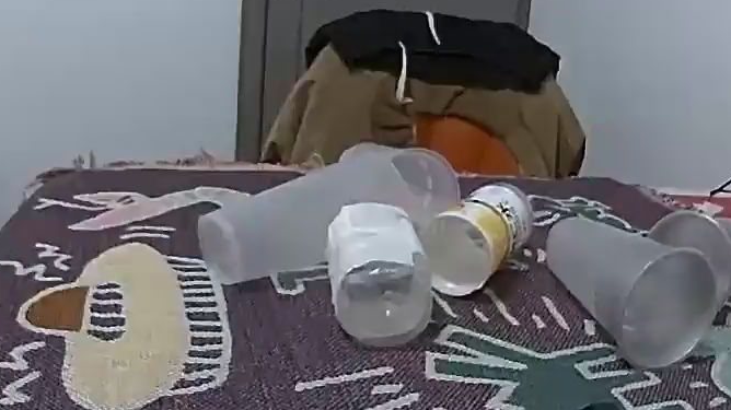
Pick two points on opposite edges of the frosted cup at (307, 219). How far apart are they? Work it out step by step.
Physical size ≈ 17.4 cm
Opposite edges: (204, 261), (405, 181)
Apparent size = √((405 − 204)² + (261 − 181)²) = 216 px
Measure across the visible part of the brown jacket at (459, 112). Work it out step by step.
Physical size ≈ 57.8 cm
Opposite edges: (284, 104), (577, 119)
Apparent size = √((577 − 284)² + (119 − 104)²) = 293 px
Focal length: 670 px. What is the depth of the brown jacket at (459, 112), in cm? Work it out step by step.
Distance from the camera = focal length × physical size ÷ apparent size = 670 × 57.8 ÷ 293 = 132.2 cm
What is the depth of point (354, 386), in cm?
37.9
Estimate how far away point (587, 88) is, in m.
1.655
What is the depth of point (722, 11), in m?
1.112
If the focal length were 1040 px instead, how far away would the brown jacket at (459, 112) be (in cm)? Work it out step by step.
Distance from the camera = focal length × physical size ÷ apparent size = 1040 × 57.8 ÷ 293 = 205.2 cm
